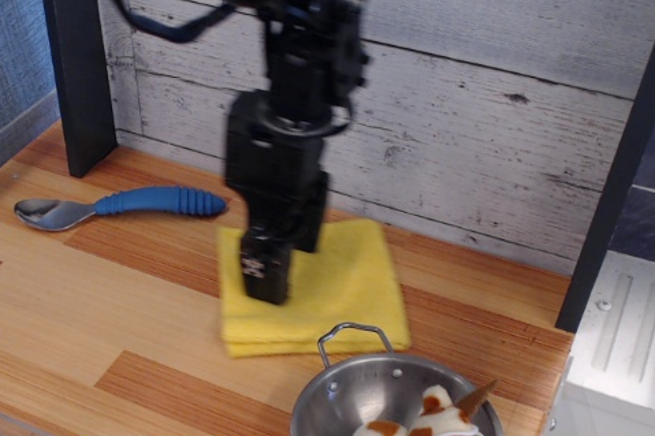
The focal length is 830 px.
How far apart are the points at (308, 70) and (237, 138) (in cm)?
5.8
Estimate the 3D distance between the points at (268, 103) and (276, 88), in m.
0.011
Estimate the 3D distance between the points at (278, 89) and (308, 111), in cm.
1.9
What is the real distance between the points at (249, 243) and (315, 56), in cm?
10.5
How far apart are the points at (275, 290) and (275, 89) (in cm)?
11.3
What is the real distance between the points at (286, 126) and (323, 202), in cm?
8.8
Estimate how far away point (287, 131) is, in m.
0.427
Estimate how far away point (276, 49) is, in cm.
41.5
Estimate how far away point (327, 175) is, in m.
0.505
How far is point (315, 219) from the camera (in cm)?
51.5
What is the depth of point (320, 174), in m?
0.505
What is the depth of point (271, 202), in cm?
45.5
